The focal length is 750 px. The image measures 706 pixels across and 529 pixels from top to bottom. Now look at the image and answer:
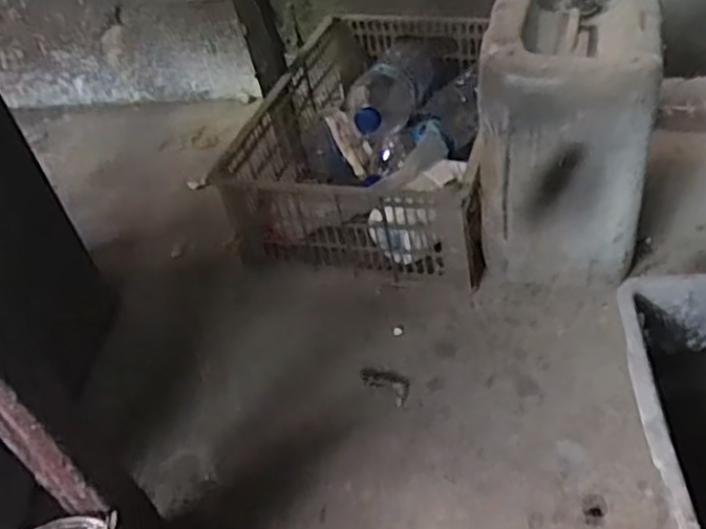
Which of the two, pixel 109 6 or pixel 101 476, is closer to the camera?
pixel 101 476

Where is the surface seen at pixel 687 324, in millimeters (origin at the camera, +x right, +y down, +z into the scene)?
(343, 61, 724)

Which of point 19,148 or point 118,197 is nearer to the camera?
point 19,148

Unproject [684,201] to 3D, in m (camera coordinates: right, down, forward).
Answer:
(0.454, -0.087, 0.971)

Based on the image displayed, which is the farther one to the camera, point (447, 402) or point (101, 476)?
point (447, 402)

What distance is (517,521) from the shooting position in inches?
26.82

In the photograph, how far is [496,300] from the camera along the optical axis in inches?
35.48

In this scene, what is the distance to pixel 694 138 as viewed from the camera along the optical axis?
1.062 meters

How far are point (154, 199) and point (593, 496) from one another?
0.758m

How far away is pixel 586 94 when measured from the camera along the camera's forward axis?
0.698 meters

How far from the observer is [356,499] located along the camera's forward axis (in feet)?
2.406

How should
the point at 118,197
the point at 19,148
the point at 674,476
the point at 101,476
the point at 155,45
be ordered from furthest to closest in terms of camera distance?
the point at 155,45, the point at 118,197, the point at 19,148, the point at 101,476, the point at 674,476

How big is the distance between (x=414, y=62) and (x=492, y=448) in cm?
68.3

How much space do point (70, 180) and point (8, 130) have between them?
18.73 inches

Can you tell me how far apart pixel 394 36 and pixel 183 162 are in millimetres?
388

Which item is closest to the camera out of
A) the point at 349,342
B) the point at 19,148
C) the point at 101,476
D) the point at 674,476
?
the point at 674,476

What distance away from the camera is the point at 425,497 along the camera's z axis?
72.0 cm

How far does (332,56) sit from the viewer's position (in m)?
1.207

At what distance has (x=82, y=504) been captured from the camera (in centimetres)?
62.8

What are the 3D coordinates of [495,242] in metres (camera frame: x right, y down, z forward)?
(0.169, -0.026, 0.866)

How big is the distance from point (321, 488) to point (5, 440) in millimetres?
296

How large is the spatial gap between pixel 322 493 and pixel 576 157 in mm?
425

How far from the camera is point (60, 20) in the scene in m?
1.299
